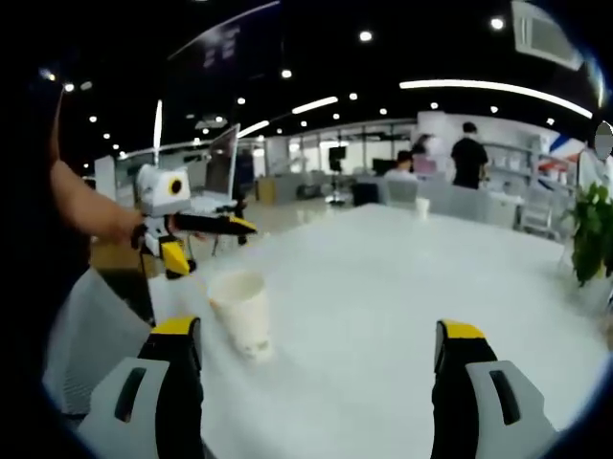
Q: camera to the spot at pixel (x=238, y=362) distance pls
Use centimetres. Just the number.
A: 22.4
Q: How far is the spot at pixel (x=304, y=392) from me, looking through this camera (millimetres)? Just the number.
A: 185
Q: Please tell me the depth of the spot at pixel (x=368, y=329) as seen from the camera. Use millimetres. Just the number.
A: 284
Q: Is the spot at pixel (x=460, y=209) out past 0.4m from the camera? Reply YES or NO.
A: YES
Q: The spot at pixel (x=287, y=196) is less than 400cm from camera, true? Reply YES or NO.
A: NO
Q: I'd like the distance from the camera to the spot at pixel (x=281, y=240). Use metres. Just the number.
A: 0.686
